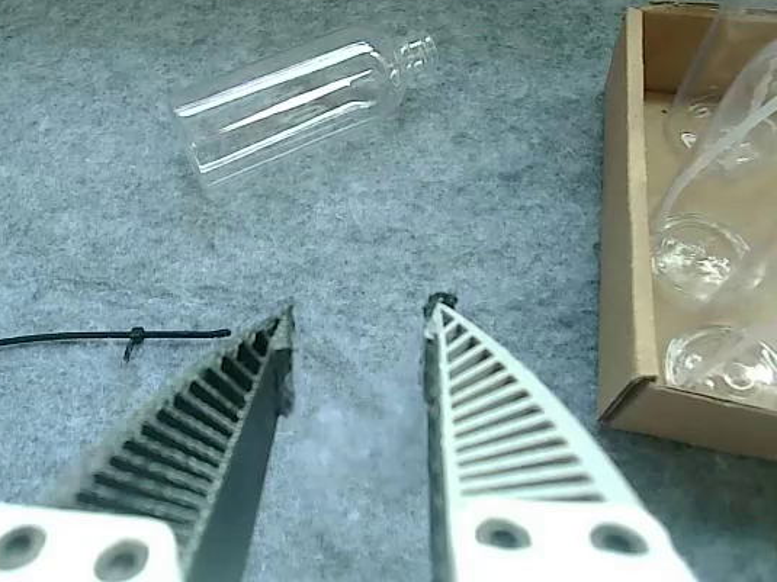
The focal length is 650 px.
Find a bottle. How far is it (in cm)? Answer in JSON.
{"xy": [246, 118], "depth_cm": 29.0}
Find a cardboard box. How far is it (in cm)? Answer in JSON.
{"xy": [662, 34], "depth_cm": 25.2}
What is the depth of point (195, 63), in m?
0.313
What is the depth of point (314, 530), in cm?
19.7
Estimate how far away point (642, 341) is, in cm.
17.5
